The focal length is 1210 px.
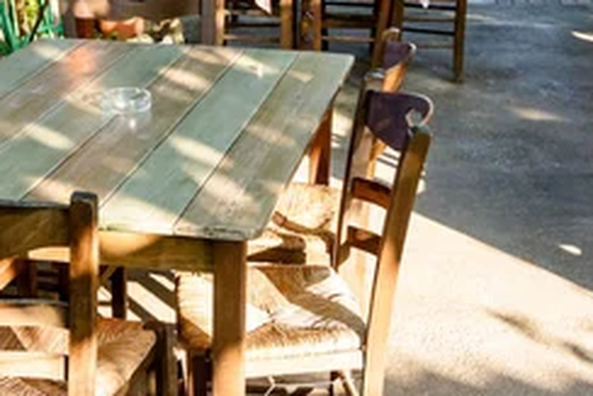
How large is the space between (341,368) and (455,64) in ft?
13.8

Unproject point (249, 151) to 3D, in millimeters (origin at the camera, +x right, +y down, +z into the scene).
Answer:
(-109, -106, 2766)

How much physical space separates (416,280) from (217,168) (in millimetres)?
1673

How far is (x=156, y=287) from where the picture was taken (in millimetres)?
4077

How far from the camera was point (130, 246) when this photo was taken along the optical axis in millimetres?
2356

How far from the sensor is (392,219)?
2.48m

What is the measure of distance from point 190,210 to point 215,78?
1.09 m

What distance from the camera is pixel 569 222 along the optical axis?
185 inches

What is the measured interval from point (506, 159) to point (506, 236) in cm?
95

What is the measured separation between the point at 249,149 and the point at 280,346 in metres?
0.47

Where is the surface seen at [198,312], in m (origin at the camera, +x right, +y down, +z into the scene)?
(-0.23, 0.26, 2.78)

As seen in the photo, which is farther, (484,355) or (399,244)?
(484,355)

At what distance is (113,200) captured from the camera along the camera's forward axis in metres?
2.43

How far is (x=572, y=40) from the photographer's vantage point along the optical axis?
758cm

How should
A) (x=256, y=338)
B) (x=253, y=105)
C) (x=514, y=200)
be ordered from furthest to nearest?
(x=514, y=200) > (x=253, y=105) > (x=256, y=338)

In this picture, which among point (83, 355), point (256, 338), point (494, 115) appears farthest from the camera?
point (494, 115)

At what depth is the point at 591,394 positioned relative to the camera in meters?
3.42

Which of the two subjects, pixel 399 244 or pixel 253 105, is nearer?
pixel 399 244

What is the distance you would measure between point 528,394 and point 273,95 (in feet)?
3.64

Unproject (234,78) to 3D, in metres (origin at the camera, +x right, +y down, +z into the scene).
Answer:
(-0.18, -0.34, 3.41)

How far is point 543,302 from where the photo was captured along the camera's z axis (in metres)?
4.01

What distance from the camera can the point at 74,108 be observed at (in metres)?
3.09
